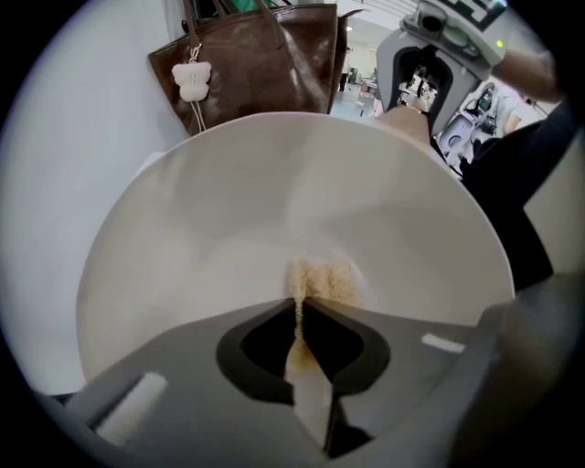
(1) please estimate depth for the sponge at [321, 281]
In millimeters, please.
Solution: Roughly 122 mm.
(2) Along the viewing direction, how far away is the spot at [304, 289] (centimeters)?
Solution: It's about 11.9 cm away.
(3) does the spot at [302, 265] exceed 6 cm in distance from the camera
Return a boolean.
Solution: true
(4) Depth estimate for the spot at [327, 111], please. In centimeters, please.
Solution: Maybe 23.9 cm.
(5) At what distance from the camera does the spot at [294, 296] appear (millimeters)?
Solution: I'd say 115 mm.
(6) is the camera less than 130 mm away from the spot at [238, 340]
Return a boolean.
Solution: true
